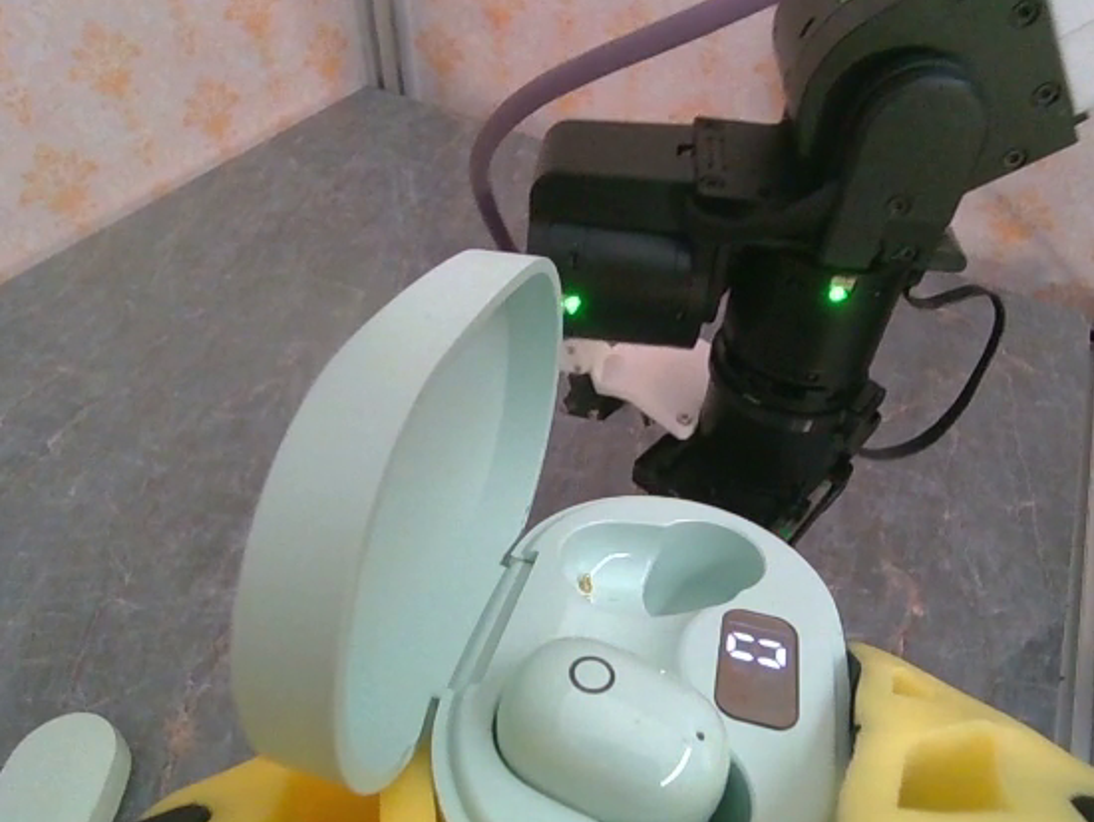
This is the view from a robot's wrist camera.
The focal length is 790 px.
- Getting the charging case at 390,606 to the whitish earbud means moving it which way on screen, right or left?
1: right
2: left
- 1
- In this gripper camera view, is the whitish earbud too wide to fit between fingers that open to 0.03 metres?
1: Yes
2: No
- 2
- Relative to where the charging case at 390,606 is in the frame, is the rounded lid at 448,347 up or down?
1: up
2: down
- 1
- is the rounded lid down or up from the whitish earbud in the photo? choose one
1: up
2: down
- 1
